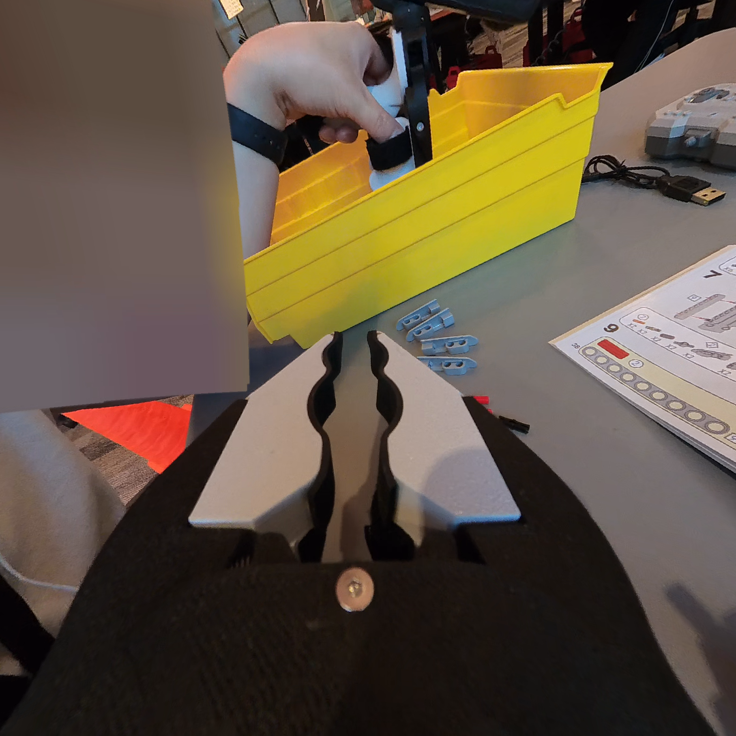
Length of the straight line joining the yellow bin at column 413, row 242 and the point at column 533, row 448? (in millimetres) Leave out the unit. 170
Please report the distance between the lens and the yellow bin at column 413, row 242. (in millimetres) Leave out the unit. 256
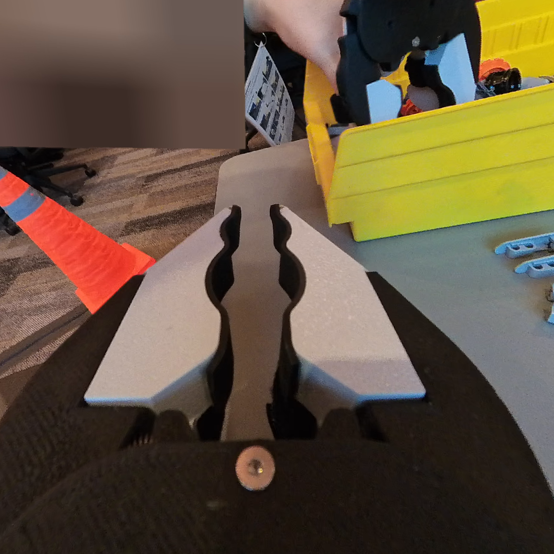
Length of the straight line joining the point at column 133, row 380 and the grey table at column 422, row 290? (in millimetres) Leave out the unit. 202
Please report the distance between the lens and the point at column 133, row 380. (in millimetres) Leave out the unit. 69
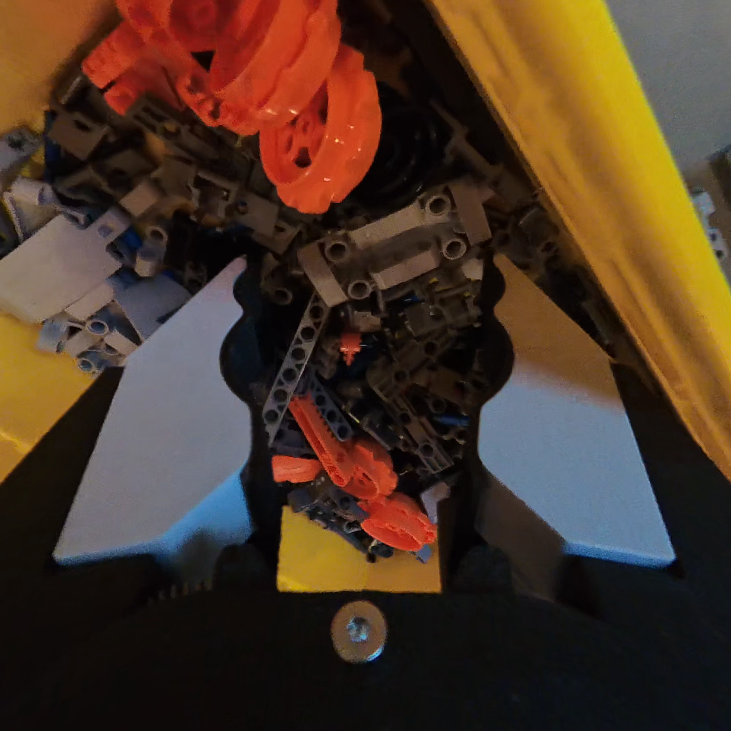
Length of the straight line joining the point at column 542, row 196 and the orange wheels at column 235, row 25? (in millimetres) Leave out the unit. 92
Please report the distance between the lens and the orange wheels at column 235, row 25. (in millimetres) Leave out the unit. 100
